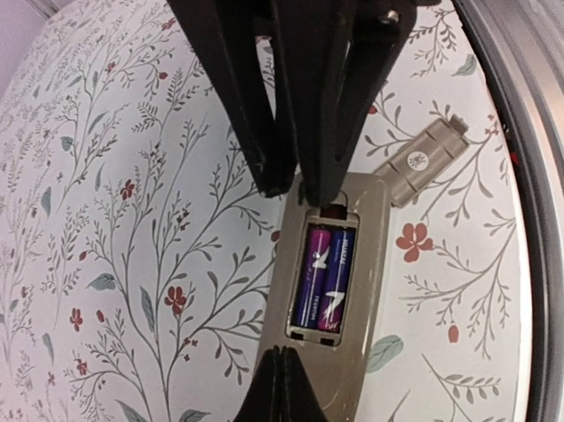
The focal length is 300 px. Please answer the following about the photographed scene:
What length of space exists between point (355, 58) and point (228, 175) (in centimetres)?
10.5

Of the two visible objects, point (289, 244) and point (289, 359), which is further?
point (289, 244)

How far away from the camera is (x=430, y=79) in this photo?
0.518ft

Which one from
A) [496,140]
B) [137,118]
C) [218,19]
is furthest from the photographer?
[137,118]

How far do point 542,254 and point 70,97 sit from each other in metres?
0.431

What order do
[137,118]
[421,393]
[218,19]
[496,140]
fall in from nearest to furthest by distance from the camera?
[218,19]
[421,393]
[496,140]
[137,118]

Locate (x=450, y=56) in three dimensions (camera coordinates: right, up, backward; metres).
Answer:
(0.110, 0.100, -0.159)

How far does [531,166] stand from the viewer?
13.0 cm

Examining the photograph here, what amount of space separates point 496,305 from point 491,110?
109mm

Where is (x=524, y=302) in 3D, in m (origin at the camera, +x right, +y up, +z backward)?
(0.120, -0.046, -0.112)

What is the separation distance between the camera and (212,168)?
0.180 m

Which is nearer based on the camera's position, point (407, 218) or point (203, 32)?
point (203, 32)

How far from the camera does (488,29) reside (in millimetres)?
156

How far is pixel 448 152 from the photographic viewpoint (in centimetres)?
14.3

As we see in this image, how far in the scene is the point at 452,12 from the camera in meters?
0.168

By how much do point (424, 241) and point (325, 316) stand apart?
0.061 meters

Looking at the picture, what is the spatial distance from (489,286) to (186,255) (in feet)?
0.530

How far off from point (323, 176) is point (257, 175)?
0.021 meters

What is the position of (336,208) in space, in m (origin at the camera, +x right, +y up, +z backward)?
(0.024, 0.001, -0.131)

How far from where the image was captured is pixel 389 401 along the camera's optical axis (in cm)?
11.7

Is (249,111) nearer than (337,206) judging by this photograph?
Yes

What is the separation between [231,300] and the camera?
0.153 meters

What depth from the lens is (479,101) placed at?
14.6 centimetres
